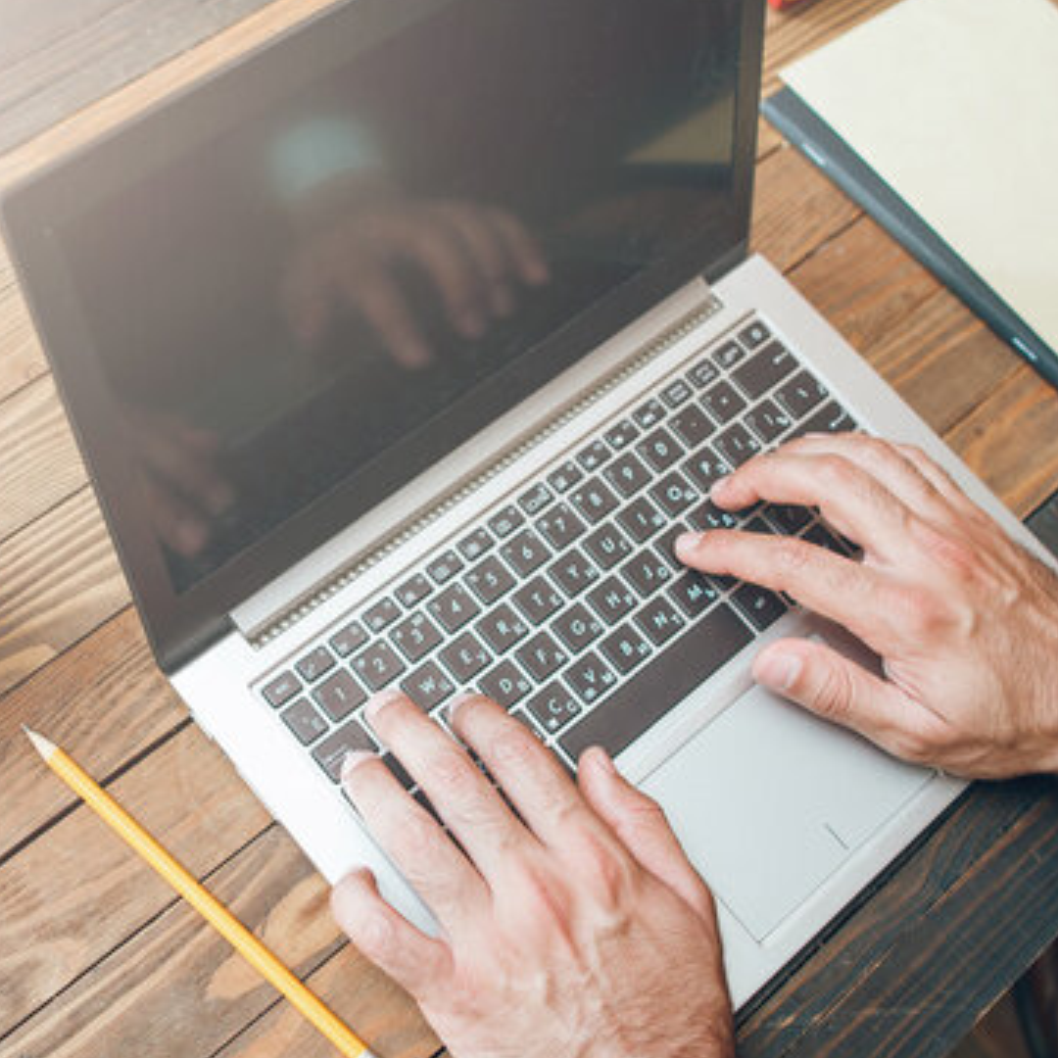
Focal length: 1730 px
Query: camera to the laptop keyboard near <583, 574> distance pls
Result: 62.9 centimeters
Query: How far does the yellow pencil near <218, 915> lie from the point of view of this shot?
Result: 59.8 centimeters
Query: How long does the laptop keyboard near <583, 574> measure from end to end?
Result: 22.7 centimeters
